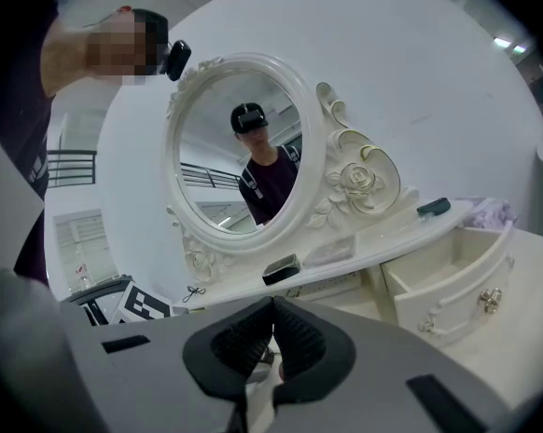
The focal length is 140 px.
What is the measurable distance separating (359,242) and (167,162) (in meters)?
0.65

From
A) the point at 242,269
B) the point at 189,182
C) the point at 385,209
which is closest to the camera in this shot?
the point at 385,209

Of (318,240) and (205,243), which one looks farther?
(205,243)

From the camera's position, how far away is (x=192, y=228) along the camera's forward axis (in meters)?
0.42

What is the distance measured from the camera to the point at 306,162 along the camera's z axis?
281 millimetres

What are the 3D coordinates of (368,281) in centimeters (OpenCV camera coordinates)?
(17.6, 11.5, 20.8)

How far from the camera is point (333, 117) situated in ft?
0.83

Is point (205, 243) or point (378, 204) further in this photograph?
point (205, 243)

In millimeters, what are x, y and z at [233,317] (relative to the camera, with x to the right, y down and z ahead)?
(-23, 59, 70)

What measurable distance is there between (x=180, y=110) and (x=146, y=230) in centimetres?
61.6

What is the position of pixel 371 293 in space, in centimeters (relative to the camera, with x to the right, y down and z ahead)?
(17.3, 13.0, 19.0)

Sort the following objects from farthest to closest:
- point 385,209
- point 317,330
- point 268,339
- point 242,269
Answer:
point 242,269
point 385,209
point 268,339
point 317,330

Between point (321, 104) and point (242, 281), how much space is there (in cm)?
45.0

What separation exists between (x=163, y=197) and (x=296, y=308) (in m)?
0.61

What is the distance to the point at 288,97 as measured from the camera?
30.1 centimetres

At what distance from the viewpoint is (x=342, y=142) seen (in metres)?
0.25

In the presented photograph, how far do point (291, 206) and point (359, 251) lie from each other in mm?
163

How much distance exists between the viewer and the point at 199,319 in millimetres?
58

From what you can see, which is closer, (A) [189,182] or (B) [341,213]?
(B) [341,213]

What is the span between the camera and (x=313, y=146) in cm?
27.3

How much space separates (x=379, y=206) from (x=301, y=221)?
0.16 metres

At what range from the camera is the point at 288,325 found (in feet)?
0.26

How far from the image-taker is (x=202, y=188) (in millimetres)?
3736
